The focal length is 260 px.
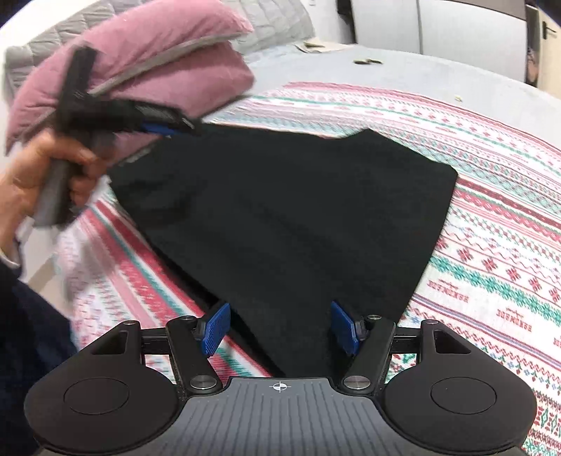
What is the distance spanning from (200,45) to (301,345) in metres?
0.64

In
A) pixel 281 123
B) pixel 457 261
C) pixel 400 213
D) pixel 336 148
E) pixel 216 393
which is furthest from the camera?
pixel 281 123

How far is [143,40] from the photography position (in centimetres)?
38.0

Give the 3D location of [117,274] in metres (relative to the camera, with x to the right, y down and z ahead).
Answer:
(-0.181, 0.034, 0.241)

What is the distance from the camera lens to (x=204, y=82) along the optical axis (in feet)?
1.69

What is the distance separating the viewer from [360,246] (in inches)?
8.26

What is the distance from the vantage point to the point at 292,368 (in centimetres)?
12.9

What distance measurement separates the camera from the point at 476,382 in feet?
0.15

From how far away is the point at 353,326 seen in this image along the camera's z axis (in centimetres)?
9.7

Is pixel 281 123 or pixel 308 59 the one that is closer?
pixel 281 123

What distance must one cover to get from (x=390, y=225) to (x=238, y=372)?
0.571 ft

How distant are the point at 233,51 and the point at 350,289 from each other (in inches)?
25.91

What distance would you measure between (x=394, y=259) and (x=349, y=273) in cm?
4.1

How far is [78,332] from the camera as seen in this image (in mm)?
196

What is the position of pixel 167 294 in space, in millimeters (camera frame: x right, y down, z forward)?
(-104, 46, 214)

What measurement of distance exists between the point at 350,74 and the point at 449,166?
0.57 m

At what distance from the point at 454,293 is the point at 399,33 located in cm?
223.1

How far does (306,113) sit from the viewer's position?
0.45 meters

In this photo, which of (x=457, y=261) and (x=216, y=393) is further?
(x=457, y=261)

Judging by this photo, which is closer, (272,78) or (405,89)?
(405,89)

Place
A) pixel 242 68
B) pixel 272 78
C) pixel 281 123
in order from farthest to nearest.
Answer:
pixel 272 78 > pixel 242 68 > pixel 281 123

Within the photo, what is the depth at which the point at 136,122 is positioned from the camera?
0.19m

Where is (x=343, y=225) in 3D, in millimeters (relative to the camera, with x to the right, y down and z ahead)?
(53, -15, 228)
